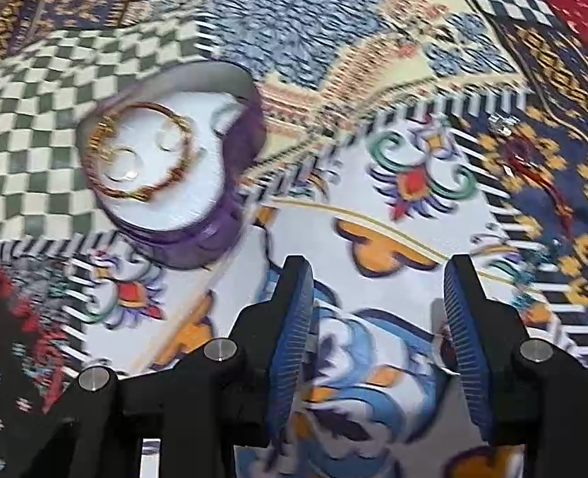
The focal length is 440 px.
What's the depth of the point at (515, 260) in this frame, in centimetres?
The depth is 15.0 cm.
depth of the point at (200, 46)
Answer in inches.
It's roughly 9.8 in from the lens.
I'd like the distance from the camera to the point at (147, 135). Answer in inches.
Maybe 8.2 in.
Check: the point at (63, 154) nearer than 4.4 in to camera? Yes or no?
No
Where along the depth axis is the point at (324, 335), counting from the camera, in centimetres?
Close to 14.7 cm.
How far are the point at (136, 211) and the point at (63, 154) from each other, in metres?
0.085 m or so.
